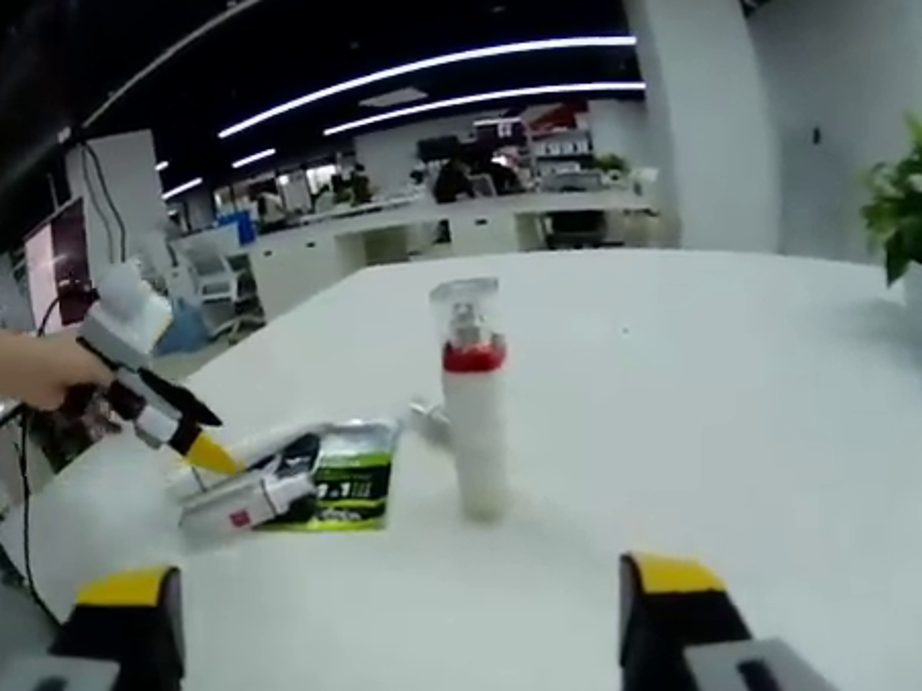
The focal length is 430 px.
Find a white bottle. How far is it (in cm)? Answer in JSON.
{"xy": [473, 348], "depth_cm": 25.0}
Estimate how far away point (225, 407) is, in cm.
55.9
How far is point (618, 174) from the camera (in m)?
4.095
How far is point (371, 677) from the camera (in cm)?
19.5
